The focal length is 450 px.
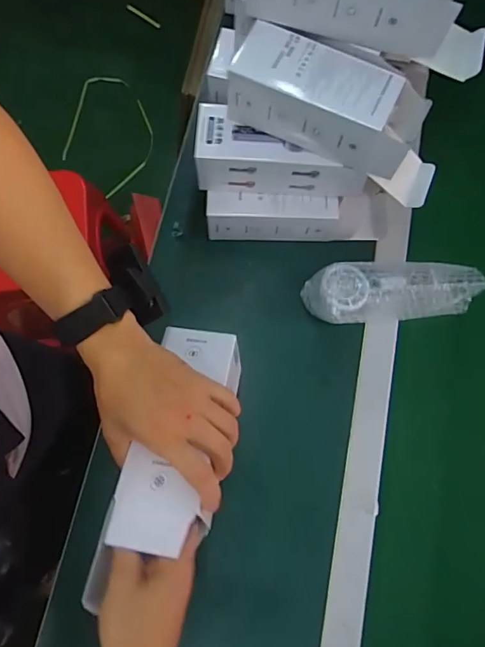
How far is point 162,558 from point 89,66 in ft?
5.444

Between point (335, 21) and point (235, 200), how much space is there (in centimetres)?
21.5

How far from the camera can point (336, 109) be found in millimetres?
427

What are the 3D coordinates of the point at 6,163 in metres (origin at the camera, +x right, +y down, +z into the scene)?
(-0.166, -0.112, 0.309)

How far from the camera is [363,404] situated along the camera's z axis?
0.592m

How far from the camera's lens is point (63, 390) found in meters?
0.605

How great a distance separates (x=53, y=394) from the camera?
0.600m

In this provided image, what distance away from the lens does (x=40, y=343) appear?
59.9 cm

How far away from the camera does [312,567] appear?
0.527 meters

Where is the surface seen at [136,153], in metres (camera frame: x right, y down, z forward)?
(-0.372, -0.593, 1.557)

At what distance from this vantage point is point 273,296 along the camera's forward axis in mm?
643

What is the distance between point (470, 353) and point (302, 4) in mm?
482

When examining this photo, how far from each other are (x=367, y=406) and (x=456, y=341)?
0.171m

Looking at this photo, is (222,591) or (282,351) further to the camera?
(282,351)

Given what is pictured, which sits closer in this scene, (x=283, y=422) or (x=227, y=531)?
(x=227, y=531)

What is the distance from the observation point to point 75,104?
5.085ft

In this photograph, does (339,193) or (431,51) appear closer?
(431,51)

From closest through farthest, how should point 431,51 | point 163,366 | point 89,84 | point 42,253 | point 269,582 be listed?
point 42,253
point 163,366
point 431,51
point 269,582
point 89,84

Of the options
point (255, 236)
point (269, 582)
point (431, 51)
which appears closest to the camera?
point (431, 51)

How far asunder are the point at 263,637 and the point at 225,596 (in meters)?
0.055

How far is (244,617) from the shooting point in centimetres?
51.3

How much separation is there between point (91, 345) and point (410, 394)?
45.5 centimetres

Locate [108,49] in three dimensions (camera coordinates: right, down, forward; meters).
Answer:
(-0.480, -0.979, 1.574)
